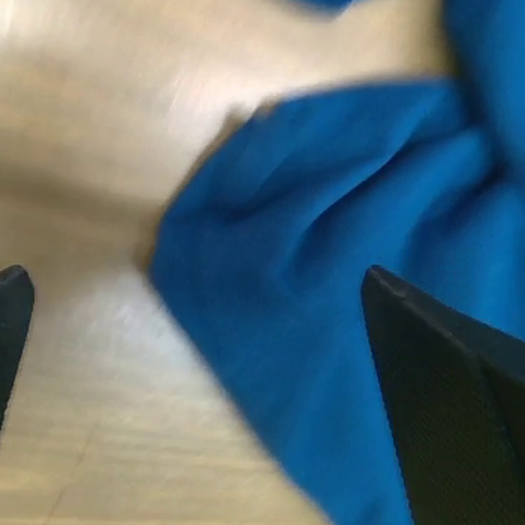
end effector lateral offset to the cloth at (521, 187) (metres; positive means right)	+0.114
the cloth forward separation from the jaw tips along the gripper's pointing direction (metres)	0.056
